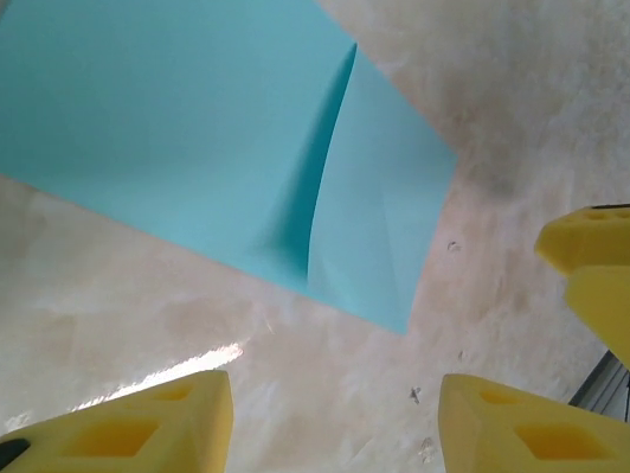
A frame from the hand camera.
Forward gap along the tool axis between gripper tips and the paper at x=159, y=81, in metres? Number only.
0.061
I need to line up with the paper at x=159, y=81. How far sideways, in metres?
left: 0.048
What is the up/down distance the TCP must travel in the tool frame to align with the paper at x=159, y=81, in metres?
up: 0.052
